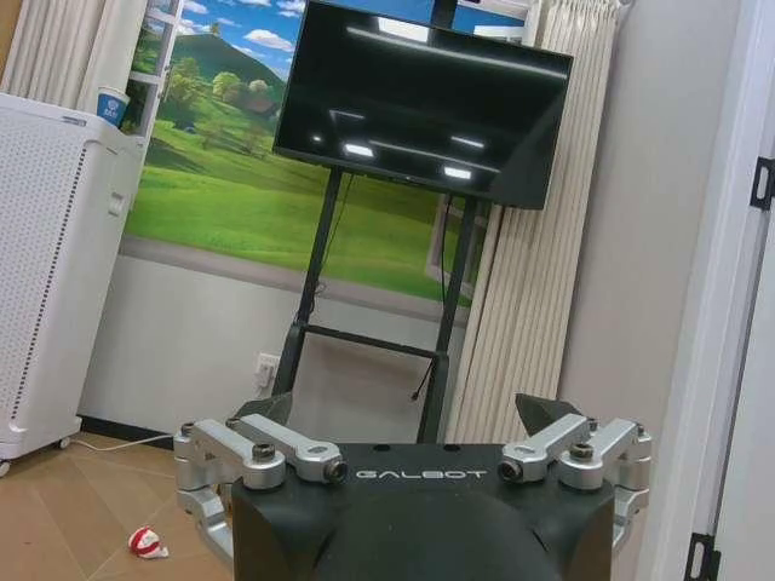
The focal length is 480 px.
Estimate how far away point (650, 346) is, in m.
1.308
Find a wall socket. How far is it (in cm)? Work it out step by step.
Pixel: (268, 363)
Edges: (261, 390), (269, 355)
Apparent size = √((269 − 261)² + (390 − 355)²) = 36 px
Actual size ≈ 13.3 cm
Depth = focal length × actual size / apparent size = 480 × 13.3 / 36 = 177.3 cm
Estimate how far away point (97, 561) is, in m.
1.022
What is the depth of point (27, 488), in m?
1.256
